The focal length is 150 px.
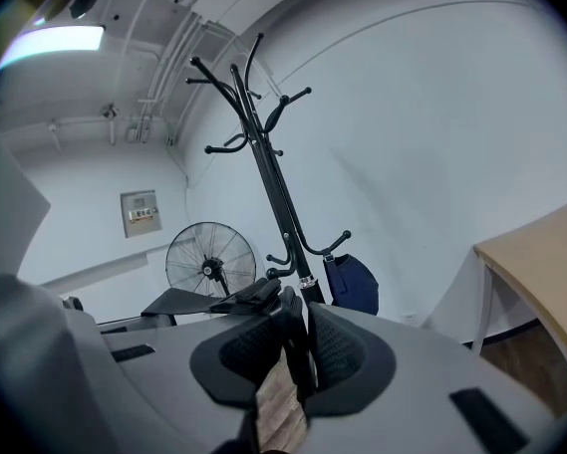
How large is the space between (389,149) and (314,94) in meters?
0.618

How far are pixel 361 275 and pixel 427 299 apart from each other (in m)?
0.722

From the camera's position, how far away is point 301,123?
90.0cm

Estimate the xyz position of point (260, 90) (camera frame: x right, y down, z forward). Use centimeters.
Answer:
(-21.6, -117.9, 105.3)

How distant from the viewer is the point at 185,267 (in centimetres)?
131.5

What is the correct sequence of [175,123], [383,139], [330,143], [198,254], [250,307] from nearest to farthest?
1. [250,307]
2. [383,139]
3. [330,143]
4. [198,254]
5. [175,123]

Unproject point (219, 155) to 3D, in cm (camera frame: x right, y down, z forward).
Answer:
(-69.7, -77.0, 151.4)

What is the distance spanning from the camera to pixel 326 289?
3.109ft

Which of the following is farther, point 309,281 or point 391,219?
point 391,219

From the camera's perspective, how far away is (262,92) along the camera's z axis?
1.047 meters

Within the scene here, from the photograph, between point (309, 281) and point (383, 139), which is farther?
point (383, 139)

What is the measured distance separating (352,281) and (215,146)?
1846 mm

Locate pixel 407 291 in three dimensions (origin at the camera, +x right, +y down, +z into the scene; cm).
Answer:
(68.6, 36.1, 65.5)

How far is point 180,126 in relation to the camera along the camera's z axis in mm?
1958

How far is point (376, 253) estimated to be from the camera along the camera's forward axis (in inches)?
29.43

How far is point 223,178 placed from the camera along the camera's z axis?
4.964ft

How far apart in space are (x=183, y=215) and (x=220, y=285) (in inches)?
51.43

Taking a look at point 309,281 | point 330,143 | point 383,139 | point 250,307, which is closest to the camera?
point 250,307

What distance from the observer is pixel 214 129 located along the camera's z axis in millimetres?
1522

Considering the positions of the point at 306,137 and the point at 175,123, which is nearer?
the point at 306,137

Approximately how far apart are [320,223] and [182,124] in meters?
2.648

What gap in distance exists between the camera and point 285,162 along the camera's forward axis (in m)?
1.021

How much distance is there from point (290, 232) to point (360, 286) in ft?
0.685
